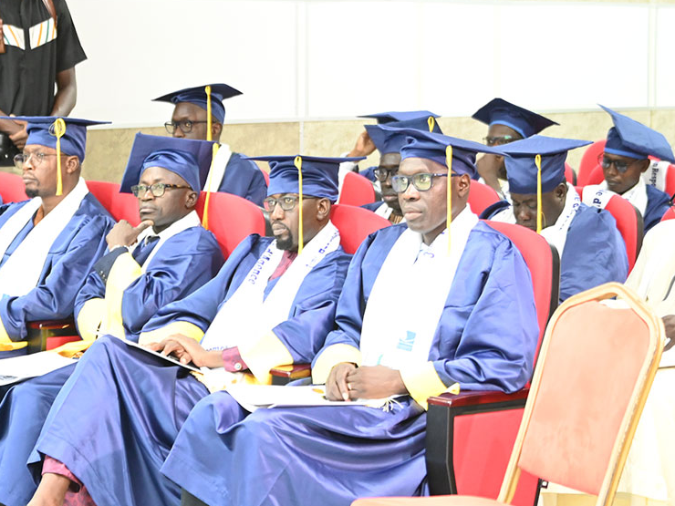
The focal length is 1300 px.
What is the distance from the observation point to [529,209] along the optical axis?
190 inches

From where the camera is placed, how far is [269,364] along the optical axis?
427cm

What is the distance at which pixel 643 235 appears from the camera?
192 inches

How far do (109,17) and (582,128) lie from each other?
4.03 m

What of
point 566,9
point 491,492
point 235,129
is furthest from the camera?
point 566,9

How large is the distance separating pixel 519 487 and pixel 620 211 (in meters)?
1.44

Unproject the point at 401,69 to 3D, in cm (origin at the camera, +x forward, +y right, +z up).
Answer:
(905, 45, 128)

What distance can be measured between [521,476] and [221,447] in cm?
88

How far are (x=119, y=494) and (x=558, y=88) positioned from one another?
6.67 metres

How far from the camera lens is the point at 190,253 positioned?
192 inches

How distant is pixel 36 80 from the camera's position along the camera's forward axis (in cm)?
707

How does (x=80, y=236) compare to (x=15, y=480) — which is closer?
(x=15, y=480)

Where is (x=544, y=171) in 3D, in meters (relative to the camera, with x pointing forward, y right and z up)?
(4.74, 0.76, 0.30)

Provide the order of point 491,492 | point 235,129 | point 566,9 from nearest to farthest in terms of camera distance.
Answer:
point 491,492 → point 235,129 → point 566,9

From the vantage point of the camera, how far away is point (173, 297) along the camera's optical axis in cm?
481

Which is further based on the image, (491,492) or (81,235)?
(81,235)

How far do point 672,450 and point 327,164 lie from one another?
5.03 feet

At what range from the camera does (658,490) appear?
3.93 m

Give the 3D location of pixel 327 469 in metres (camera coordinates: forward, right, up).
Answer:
(3.71, -0.03, -0.61)

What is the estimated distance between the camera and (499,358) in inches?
149

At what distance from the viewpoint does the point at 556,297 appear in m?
3.96

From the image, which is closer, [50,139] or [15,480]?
[15,480]

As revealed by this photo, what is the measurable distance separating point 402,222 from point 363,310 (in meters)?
0.33
